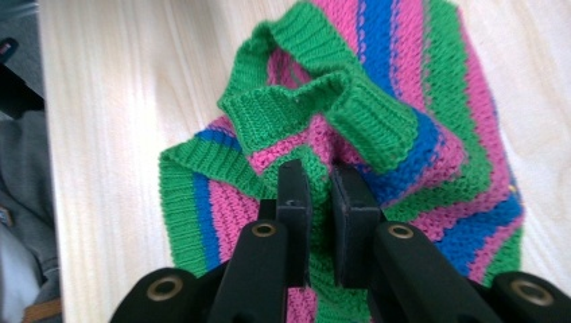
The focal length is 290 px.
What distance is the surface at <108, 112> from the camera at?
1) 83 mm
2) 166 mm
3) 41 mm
2) 166 mm
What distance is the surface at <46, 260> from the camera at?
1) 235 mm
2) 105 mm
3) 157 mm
1) 235 mm
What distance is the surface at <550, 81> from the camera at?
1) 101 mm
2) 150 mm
2) 150 mm
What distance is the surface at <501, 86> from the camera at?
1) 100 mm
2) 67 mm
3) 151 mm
3) 151 mm
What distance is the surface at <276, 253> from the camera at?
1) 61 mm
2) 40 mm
1) 61 mm
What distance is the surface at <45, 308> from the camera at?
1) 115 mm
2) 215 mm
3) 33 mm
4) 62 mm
2) 215 mm
